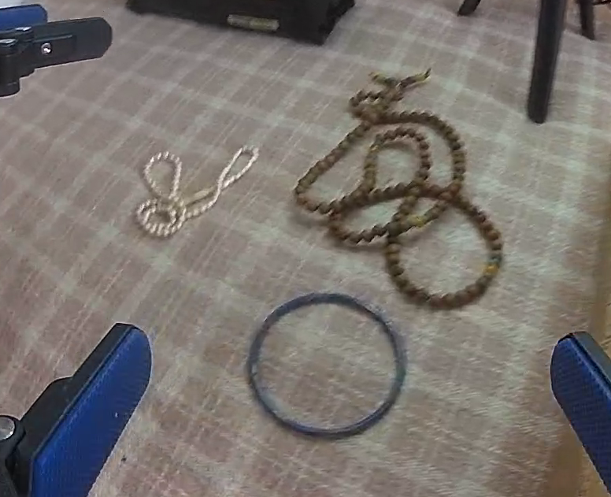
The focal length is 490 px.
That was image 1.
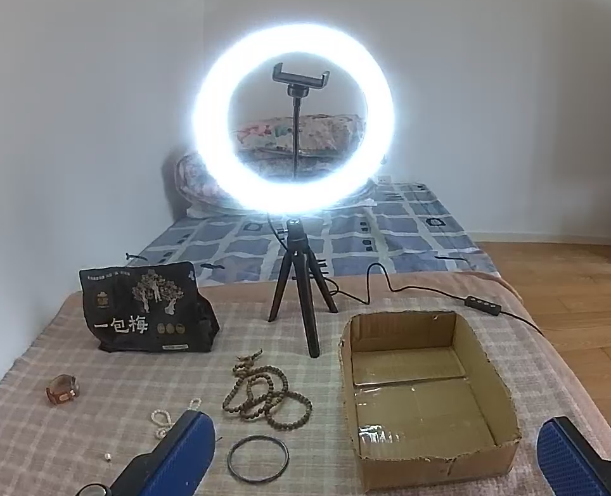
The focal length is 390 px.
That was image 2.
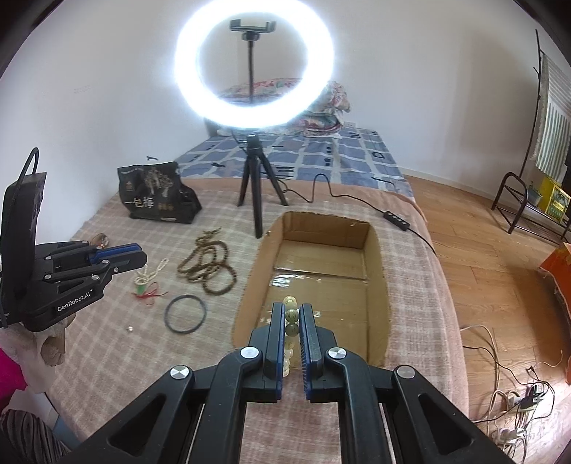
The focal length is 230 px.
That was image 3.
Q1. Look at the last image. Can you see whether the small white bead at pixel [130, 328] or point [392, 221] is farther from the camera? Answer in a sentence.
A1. Point [392, 221] is further.

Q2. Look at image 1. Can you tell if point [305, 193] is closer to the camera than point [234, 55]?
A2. yes

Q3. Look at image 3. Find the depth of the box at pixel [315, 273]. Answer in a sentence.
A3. The depth is 358 mm.

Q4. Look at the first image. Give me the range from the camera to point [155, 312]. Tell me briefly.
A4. About 244 mm.

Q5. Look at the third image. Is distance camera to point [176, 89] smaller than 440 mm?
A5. no

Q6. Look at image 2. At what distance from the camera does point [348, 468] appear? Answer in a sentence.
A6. The depth is 365 mm.

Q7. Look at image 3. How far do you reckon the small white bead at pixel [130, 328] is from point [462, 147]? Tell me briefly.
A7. Estimated: 2076 mm.

